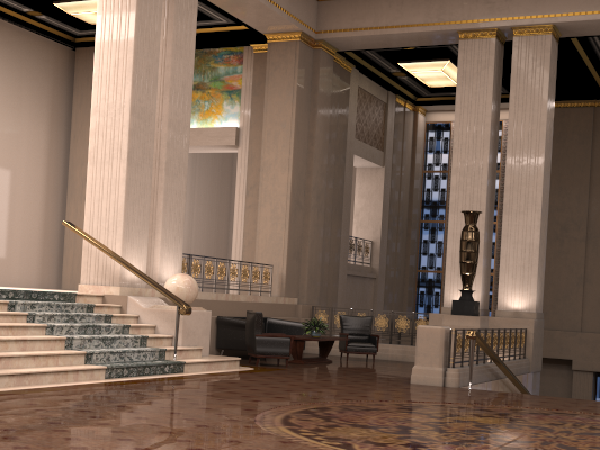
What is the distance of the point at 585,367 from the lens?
23.9 metres

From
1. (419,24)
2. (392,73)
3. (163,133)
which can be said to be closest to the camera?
(163,133)

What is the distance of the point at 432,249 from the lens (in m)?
26.7

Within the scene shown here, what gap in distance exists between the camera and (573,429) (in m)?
9.37

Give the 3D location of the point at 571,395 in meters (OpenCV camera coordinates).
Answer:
(6.69, 4.23, 24.62)

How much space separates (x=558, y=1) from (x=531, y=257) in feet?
15.2

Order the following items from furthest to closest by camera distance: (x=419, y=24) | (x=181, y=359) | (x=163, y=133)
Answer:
(x=419, y=24)
(x=163, y=133)
(x=181, y=359)

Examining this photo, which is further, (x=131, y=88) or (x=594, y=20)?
(x=594, y=20)

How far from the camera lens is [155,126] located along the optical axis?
50.9 feet

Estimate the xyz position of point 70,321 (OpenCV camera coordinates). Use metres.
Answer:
(-2.96, 1.24, 12.63)

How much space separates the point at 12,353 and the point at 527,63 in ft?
39.0

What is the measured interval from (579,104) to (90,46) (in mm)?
11865

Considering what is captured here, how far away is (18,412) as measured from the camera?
25.9 feet

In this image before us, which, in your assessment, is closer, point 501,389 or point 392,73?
point 501,389

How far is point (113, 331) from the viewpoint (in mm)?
12996

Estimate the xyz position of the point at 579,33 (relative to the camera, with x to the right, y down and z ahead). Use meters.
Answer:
(5.19, -3.56, 19.07)

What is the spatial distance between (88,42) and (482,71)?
8.61 meters

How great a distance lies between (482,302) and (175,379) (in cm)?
855

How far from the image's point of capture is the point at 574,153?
81.6ft

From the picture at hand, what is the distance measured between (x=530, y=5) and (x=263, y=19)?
4.93m

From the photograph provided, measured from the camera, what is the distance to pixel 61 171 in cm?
2201

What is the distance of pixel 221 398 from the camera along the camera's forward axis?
32.8 ft
